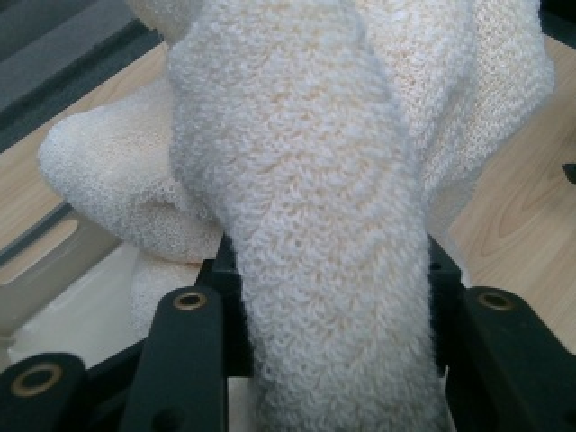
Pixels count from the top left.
Say the depth of pixel [132, 72]. I need it in cm.

Estimated at 49.0 centimeters.

what depth is pixel [566, 54] at
I need it in cm.

47.1 centimeters from the camera.

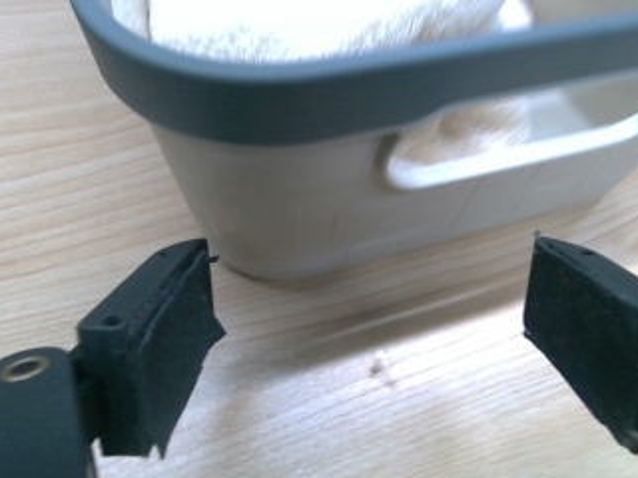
Say the depth of pixel [589, 371]. I need it in cm.

Estimated at 7.9 centimeters.

what depth is pixel [162, 176] at
I need it in cm.

17.3 centimeters from the camera.

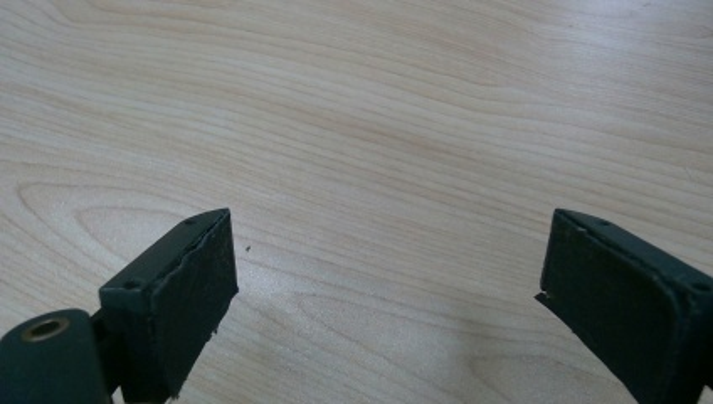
Say the depth of pixel [580, 143]. I need it in cm.

Estimated at 15.8 centimeters.

what depth is pixel [470, 143] at
I need it in cm.

15.6 centimeters from the camera.

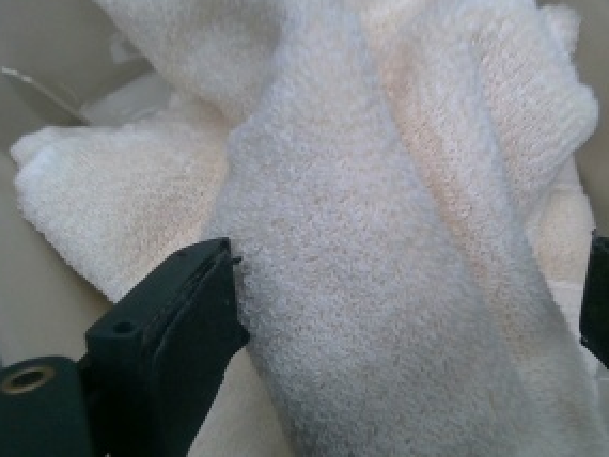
Say the depth of pixel [404, 419]. I need it in cm.

Estimated at 8.1 centimeters.

what depth is pixel [20, 107] at
I need it in cm.

18.6 centimeters from the camera.

